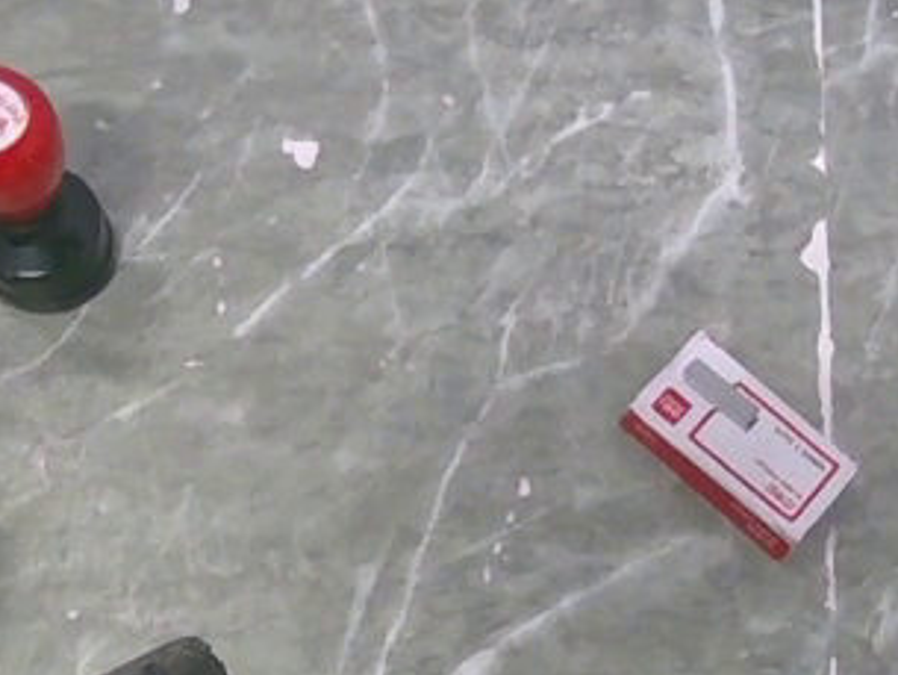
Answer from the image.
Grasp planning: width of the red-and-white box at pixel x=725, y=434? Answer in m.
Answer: 0.039
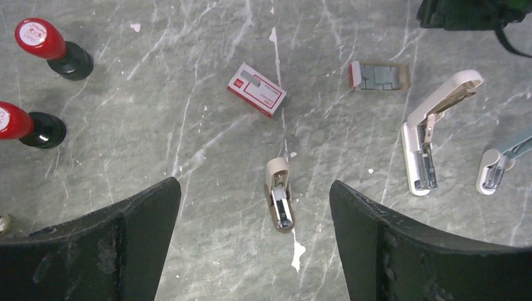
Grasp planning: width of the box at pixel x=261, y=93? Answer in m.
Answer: 0.039
